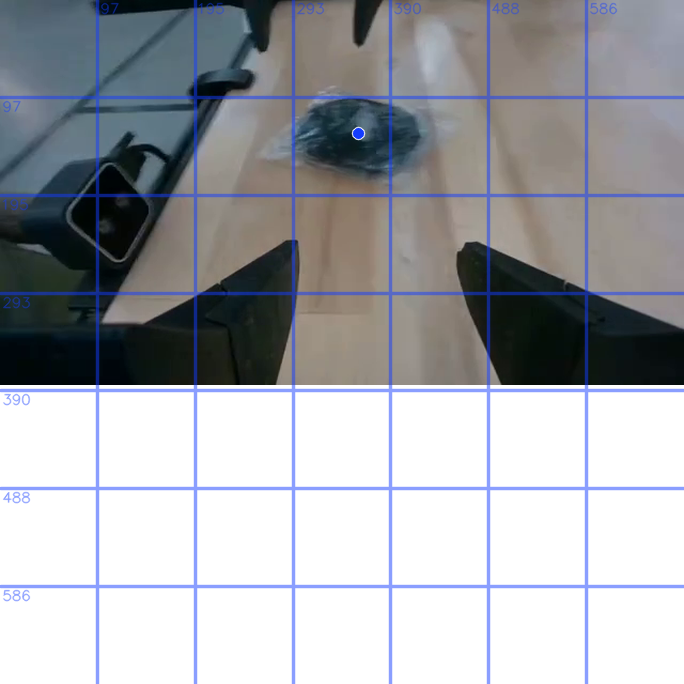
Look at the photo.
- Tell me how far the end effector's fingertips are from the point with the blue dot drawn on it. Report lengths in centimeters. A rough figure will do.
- around 15 centimeters
